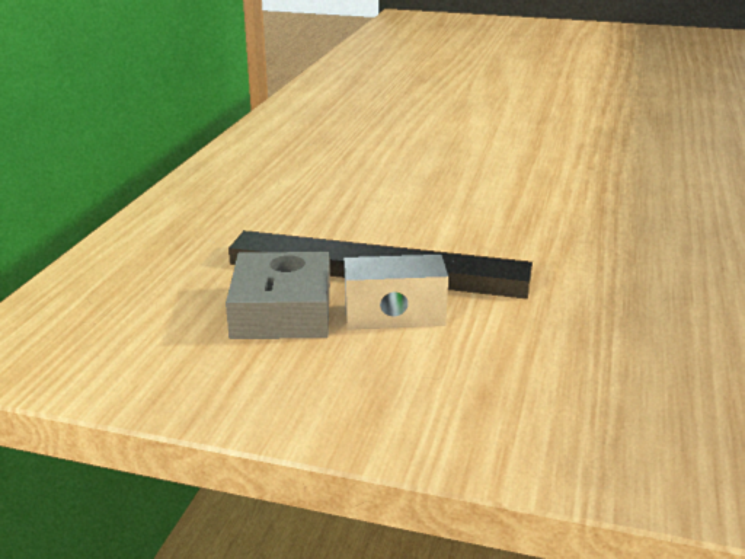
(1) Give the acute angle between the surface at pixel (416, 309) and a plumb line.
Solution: approx. 0°
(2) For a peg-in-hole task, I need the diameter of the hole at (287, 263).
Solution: approx. 1 inch
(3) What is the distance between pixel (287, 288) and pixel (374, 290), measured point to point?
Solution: approx. 2 inches
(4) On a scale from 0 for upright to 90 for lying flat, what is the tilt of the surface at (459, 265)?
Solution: approx. 89°
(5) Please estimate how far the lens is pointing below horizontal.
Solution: approx. 29°
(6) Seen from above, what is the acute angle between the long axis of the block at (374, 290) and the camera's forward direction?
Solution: approx. 86°
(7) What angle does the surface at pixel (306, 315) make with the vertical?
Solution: approx. 0°
